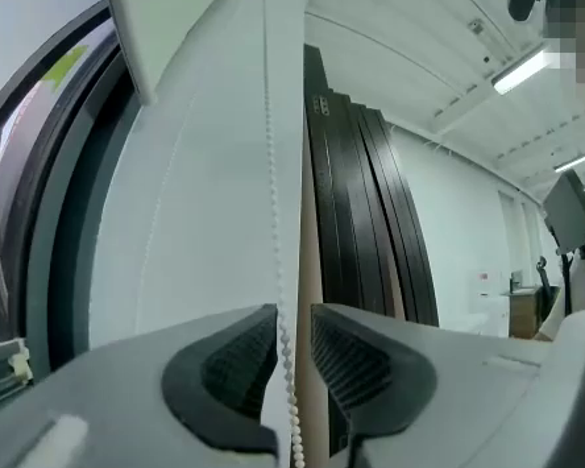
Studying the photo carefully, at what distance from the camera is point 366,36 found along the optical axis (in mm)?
1038

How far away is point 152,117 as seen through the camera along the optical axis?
212 millimetres

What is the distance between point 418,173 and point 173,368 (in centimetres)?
239.8

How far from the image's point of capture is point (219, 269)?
21.7 centimetres

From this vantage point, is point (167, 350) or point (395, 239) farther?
point (395, 239)

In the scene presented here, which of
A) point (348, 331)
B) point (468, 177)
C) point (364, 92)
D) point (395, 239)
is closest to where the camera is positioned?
point (348, 331)

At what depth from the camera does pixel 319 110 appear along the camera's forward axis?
13.96 inches

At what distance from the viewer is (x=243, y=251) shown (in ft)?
0.747

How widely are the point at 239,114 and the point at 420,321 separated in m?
0.644

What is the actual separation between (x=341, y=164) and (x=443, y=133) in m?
2.380

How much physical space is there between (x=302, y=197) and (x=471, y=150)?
3360 mm

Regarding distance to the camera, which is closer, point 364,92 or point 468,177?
point 364,92

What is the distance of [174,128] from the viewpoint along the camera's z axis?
221 millimetres

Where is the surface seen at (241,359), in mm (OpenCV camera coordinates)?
(-21, 54, 77)

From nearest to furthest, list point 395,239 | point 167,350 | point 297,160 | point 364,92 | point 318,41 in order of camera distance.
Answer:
point 167,350, point 297,160, point 395,239, point 318,41, point 364,92

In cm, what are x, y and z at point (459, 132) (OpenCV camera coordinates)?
(217.6, -125.0, 192.4)

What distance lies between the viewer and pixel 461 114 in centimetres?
145.3

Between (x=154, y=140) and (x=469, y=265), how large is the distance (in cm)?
287.3

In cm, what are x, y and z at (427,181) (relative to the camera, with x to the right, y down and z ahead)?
(149.4, -55.0, 189.9)

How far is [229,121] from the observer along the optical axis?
24.6 centimetres

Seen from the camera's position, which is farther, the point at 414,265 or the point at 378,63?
the point at 378,63

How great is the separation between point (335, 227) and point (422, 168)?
7.287 feet

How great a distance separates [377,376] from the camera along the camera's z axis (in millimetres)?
69
